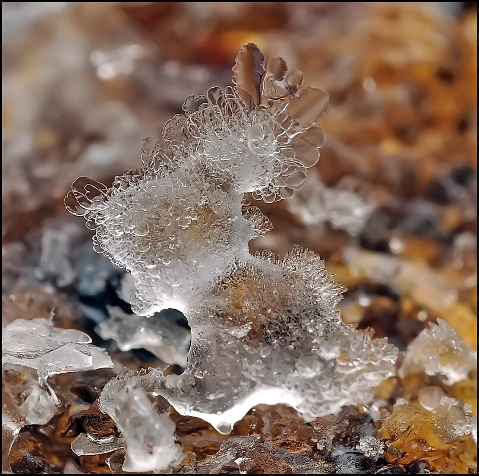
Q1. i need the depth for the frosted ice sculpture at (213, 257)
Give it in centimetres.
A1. 5.7 centimetres

